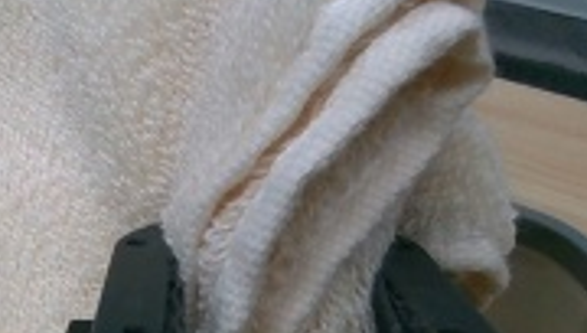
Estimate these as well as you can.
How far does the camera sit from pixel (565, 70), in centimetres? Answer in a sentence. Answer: Looking through the camera, pixel (565, 70) is about 135.3 centimetres away.
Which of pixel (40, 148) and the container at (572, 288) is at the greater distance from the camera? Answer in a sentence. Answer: Depth comparison of pixel (40, 148) and the container at (572, 288): the farther is the container at (572, 288).
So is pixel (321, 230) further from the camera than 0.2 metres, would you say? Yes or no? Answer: no
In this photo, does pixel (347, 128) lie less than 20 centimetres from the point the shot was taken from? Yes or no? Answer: yes
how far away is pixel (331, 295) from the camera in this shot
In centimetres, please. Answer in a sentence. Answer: The range from the camera to pixel (331, 295) is 8.9 centimetres.
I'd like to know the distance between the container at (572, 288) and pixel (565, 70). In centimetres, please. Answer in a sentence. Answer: The vector from the container at (572, 288) to pixel (565, 70) has a length of 123.1 centimetres.
